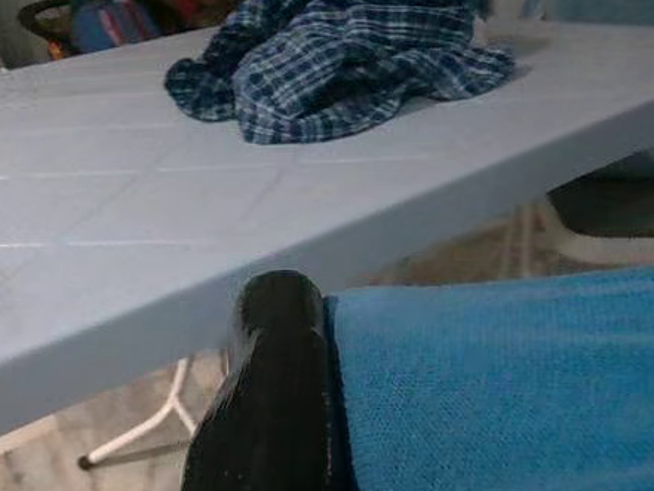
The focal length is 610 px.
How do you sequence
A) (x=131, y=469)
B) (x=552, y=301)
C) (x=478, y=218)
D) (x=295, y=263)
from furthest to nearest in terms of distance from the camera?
1. (x=131, y=469)
2. (x=478, y=218)
3. (x=295, y=263)
4. (x=552, y=301)

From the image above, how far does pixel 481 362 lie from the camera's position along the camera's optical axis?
0.075m

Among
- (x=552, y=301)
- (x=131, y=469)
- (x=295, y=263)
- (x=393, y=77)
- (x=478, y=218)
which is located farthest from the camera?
(x=131, y=469)

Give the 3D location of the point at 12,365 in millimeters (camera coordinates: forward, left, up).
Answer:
(270, 150, -57)

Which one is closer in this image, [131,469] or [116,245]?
[116,245]

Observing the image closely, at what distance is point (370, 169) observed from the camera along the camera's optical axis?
0.420 metres

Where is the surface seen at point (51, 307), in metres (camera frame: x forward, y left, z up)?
(0.305, 0.147, -0.033)

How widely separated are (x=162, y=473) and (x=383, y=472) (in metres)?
1.167

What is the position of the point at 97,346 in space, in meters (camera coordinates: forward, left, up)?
(0.290, 0.116, -0.051)

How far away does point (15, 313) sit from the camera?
0.999 ft

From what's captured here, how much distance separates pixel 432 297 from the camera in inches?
3.44

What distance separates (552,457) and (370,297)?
33 mm

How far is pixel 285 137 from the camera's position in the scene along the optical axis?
474mm

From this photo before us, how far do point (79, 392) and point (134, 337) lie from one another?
0.039 metres

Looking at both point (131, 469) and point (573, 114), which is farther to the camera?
point (131, 469)

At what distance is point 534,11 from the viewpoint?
1.167 metres

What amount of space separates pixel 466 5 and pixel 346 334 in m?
0.586

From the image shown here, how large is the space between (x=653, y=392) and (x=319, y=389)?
4.0 centimetres

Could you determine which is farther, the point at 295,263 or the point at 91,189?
the point at 91,189

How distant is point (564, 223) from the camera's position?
3.344ft

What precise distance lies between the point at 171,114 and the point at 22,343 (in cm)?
36.2

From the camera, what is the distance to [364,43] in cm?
51.3

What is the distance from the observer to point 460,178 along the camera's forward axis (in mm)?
399
